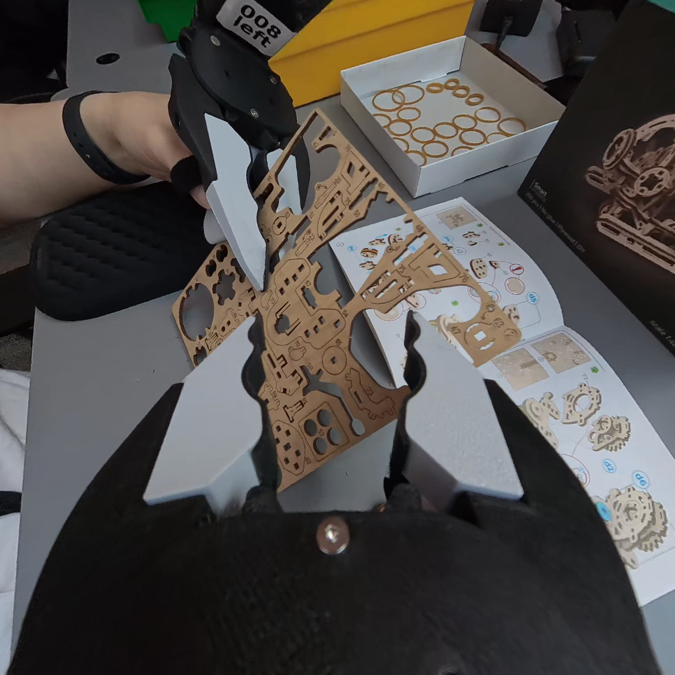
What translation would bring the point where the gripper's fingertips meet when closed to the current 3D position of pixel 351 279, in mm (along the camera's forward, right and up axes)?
(81, 13, 35)

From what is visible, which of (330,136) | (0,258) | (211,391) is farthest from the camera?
(0,258)

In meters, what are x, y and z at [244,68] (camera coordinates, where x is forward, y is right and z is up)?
(0.183, -0.060, 0.174)

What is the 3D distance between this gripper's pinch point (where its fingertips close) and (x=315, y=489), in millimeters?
116

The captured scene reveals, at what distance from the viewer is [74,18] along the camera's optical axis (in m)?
0.512

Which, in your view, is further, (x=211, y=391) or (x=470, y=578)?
(x=211, y=391)

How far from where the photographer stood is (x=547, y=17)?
16.46 inches

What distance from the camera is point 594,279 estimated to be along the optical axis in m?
0.235

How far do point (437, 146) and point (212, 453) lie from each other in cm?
36.9

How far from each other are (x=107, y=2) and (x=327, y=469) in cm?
90.7

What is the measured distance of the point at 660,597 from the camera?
0.153m

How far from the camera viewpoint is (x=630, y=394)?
7.74 inches

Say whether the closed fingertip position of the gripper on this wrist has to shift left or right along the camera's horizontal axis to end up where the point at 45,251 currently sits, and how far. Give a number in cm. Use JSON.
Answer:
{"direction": "left", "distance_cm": 25.7}

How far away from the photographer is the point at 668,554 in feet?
0.523

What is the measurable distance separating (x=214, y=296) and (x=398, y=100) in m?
0.345

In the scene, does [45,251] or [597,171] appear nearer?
[597,171]

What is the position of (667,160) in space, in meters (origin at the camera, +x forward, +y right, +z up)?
(0.170, 0.199, 0.106)

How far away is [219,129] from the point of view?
0.165m

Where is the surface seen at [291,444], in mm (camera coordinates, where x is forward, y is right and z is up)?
(163, -27, -62)

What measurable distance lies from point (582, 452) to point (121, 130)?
1.274ft

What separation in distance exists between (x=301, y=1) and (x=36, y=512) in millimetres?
345

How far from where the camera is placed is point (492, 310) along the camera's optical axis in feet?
0.347

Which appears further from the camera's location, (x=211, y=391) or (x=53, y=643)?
(x=211, y=391)

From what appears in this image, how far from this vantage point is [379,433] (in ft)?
0.638

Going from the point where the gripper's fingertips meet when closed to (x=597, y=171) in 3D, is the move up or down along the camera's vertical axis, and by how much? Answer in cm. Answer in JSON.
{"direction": "up", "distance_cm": 10.8}

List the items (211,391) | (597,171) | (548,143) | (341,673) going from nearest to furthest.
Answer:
(341,673) < (211,391) < (597,171) < (548,143)

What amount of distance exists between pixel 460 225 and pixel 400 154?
8.9 centimetres
